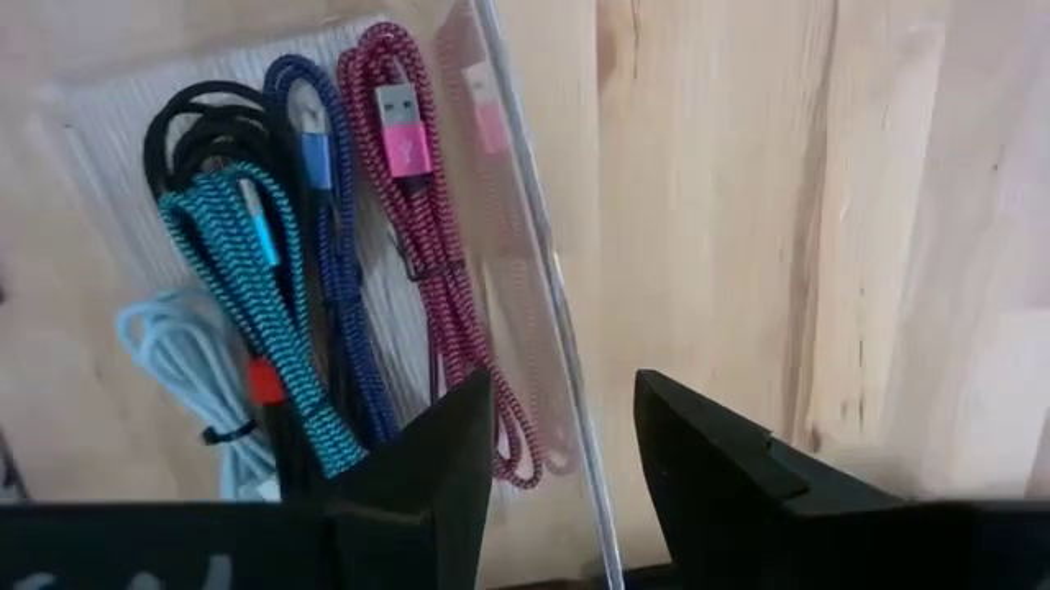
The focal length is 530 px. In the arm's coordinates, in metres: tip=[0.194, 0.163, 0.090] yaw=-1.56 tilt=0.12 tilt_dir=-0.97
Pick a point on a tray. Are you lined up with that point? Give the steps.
Tray: at (529, 295)
Going straight down, the gripper lands at: (520, 269)
Error right in the picture: about 0.003 m
Error up in the picture: about -0.011 m
Picture right, in the arm's axes = (cos(yaw), sin(yaw)) = (cos(-1.56), sin(-1.56)) = (0.011, -1.000)
Picture up, in the arm's axes = (-sin(yaw), cos(yaw)) = (1.000, 0.011)
Move = error right * picture right + error up * picture up = 0.003 * (0.011, -1.000) + (-0.011) * (1.000, 0.011) = (-0.011, -0.003) m
Target = tip + move = (0.194, 0.163) + (-0.011, -0.003) = (0.183, 0.160) m
Length of the move = sqrt((-0.011)^2 + (-0.003)^2) = 0.011 m
Lined up (within 0.02 m)? 0.011 < 0.02, so yes
